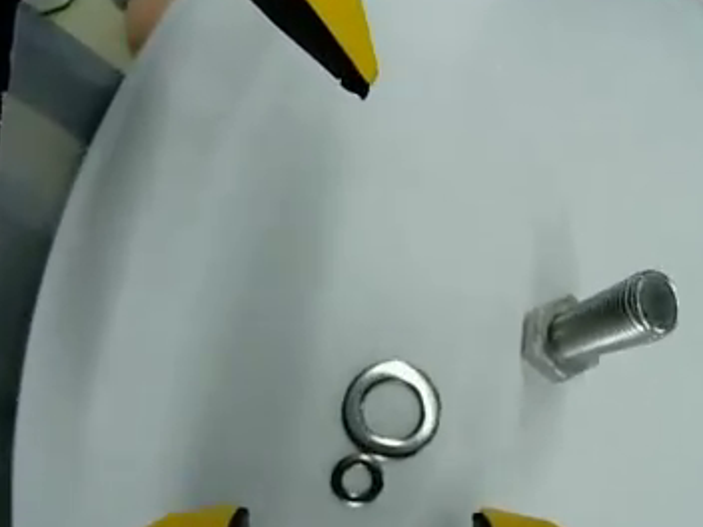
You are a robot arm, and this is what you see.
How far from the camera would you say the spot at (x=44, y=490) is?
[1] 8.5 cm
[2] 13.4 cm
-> [2]
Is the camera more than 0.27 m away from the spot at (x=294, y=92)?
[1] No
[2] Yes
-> [1]
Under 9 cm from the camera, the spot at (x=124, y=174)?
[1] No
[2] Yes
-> [1]
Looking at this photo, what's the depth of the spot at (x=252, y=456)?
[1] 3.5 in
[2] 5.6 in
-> [2]
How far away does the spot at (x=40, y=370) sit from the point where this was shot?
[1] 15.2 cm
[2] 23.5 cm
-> [1]
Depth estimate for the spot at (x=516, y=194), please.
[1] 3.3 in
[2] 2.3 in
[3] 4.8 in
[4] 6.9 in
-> [4]
